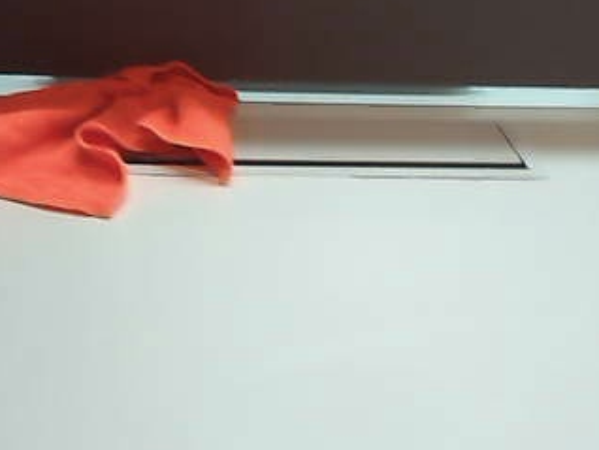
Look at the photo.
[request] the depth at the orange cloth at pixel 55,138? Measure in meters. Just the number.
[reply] 0.595
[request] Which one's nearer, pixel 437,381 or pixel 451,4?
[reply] pixel 437,381
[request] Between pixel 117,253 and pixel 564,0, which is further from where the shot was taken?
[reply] pixel 564,0
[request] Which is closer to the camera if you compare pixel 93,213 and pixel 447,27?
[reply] pixel 93,213
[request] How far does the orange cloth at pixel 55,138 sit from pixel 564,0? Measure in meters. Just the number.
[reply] 0.405
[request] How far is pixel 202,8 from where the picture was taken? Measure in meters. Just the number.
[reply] 0.671
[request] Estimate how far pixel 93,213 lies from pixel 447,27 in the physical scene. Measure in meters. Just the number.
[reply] 0.327
